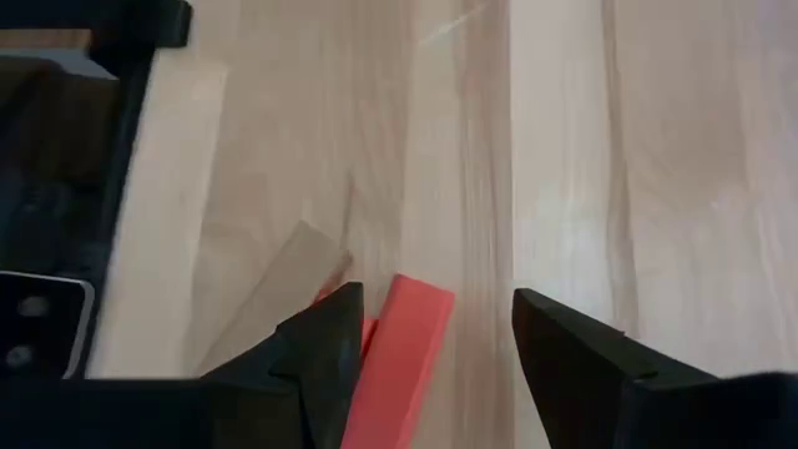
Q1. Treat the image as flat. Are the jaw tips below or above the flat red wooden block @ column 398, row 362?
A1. above

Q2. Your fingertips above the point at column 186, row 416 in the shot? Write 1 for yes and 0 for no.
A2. 1

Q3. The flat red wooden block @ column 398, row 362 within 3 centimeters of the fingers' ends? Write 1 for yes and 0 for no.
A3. 0

